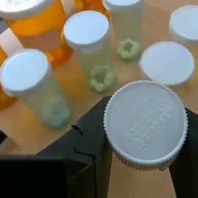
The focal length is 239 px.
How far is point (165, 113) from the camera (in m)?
0.076
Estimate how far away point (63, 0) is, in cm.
24.4
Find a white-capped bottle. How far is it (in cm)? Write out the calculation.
Position in the image: (145, 123)
Opposite edges: (144, 169), (147, 81)
Apparent size = √((147 - 144)² + (169 - 81)²) = 88 px
Real size ≈ 2.8 cm
Depth = focal length × real size / apparent size = 239 × 2.8 / 88 = 7.6 cm
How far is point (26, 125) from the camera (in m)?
0.171
